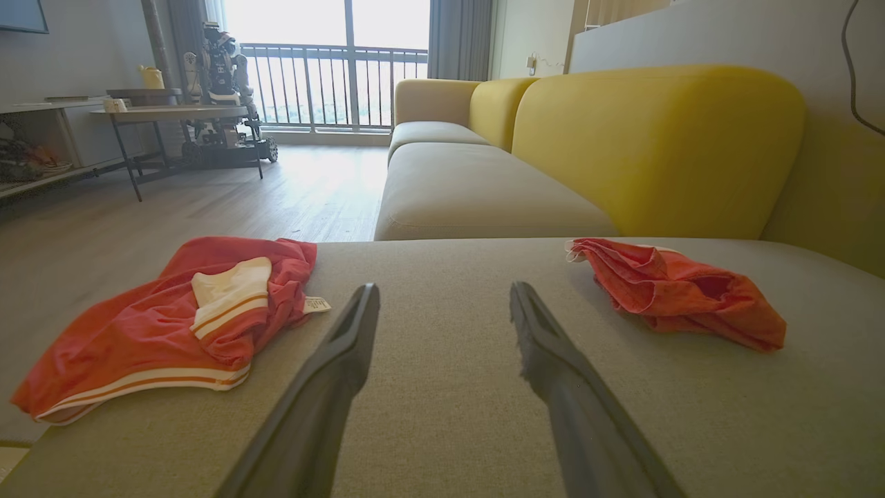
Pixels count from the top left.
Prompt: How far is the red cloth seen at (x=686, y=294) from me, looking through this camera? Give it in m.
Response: 0.299 metres

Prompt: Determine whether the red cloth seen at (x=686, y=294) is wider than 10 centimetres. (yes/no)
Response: No

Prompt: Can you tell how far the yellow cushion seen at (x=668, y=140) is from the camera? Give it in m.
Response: 0.704 metres

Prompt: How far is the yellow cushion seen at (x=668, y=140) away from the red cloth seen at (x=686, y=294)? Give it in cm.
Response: 54.8 centimetres

